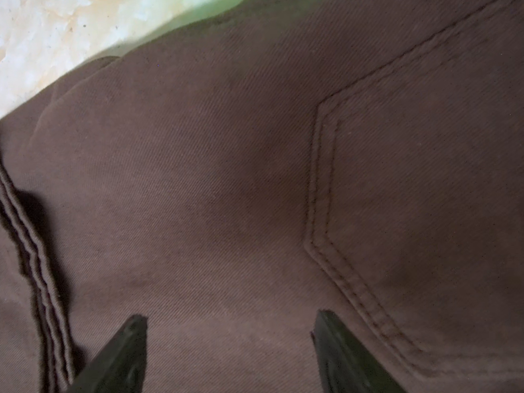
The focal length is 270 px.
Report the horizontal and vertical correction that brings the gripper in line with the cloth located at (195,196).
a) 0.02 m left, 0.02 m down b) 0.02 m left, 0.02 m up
b
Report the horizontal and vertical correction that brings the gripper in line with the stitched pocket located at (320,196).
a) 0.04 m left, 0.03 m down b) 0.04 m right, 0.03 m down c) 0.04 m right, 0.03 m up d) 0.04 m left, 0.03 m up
c
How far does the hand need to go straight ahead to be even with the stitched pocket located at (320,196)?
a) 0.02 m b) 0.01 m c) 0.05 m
c
